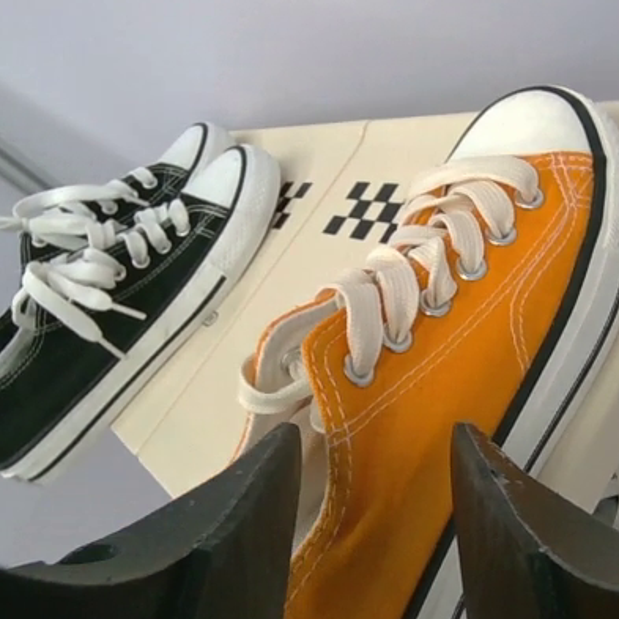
The black shoe seen at column 104, row 311 is, relative to the gripper in this image, on the left.
The depth of the orange shoe seen at column 479, row 320 relative to the black shoe seen at column 104, row 311, from the camera's perspective: closer.
If the robot picked up the orange shoe seen at column 479, row 320, it would carry it to the black shoe seen at column 104, row 311 by moving it to the left in the frame.
